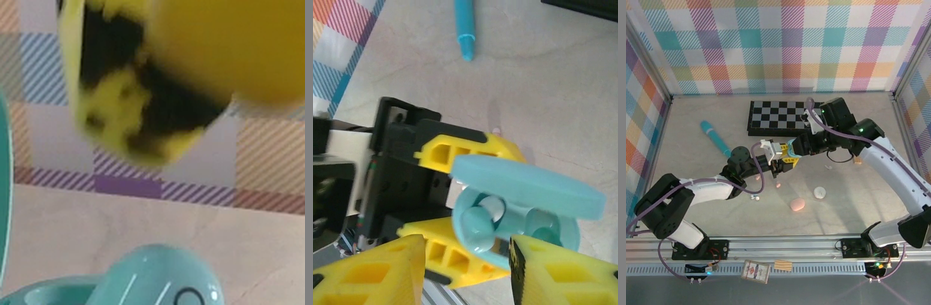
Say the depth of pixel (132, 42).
roughly 8.2 cm
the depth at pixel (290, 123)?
roughly 66.2 cm
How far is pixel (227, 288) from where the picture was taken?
roughly 49.4 cm
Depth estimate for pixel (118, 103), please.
roughly 8.0 cm
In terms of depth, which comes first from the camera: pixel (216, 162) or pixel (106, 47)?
pixel (106, 47)
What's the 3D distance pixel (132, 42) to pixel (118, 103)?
roughly 0.9 cm
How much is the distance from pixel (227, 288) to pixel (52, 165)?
roughly 34.1 cm
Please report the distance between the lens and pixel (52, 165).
roughly 75.8 cm
